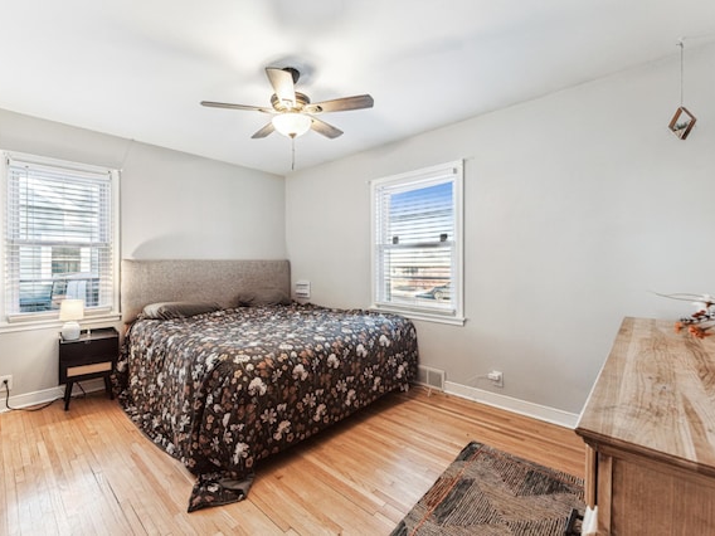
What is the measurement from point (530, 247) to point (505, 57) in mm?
1394

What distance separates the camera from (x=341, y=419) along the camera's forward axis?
2536mm

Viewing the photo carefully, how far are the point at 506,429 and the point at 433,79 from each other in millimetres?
2621

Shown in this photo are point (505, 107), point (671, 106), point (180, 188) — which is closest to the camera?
point (671, 106)

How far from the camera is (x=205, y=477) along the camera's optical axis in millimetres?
1839

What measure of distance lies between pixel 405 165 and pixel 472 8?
68.3 inches

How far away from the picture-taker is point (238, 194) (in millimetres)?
4179

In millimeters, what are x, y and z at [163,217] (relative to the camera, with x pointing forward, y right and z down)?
(3497, -2149, -560)

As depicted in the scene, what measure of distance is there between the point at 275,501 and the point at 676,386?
1.78 meters

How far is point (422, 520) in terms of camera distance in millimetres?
1625

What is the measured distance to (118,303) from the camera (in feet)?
10.4

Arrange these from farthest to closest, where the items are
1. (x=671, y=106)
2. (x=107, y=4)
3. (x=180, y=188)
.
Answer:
(x=180, y=188) > (x=671, y=106) > (x=107, y=4)

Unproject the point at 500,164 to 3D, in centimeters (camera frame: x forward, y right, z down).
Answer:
(285, 121, -89)

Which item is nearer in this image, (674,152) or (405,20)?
(405,20)

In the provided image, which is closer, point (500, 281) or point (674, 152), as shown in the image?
point (674, 152)

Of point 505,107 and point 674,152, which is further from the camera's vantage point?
point 505,107

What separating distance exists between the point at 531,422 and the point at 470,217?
175 cm

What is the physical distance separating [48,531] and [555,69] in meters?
3.89

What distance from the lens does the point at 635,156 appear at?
7.54 ft

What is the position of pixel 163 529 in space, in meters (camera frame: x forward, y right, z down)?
(1.50, -0.92, 1.23)

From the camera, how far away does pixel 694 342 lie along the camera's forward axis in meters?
1.38

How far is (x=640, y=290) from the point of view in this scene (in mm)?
2290

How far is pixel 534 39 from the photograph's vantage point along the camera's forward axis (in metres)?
1.97
